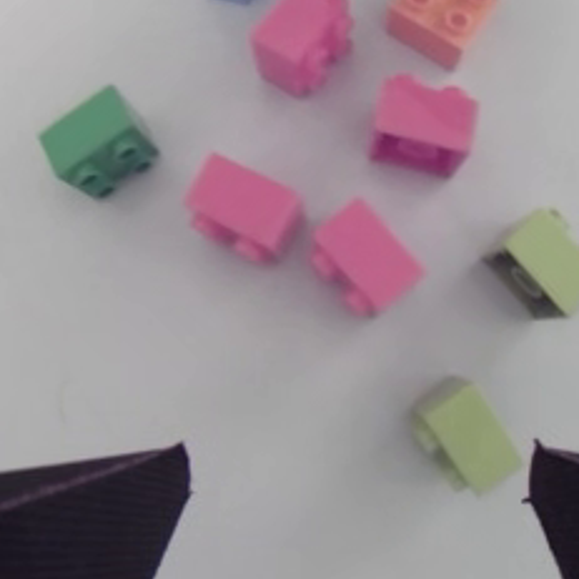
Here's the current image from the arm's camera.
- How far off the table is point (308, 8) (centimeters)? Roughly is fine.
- It's 3 cm up.
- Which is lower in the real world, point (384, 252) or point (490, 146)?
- It's point (490, 146).
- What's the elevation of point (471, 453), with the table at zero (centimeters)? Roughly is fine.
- Its height is 3 cm.
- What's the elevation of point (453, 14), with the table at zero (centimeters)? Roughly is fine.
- Its height is 2 cm.
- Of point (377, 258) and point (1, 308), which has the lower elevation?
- It's point (1, 308).
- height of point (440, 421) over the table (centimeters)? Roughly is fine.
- It's 3 cm up.
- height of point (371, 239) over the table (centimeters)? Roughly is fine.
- Its height is 3 cm.
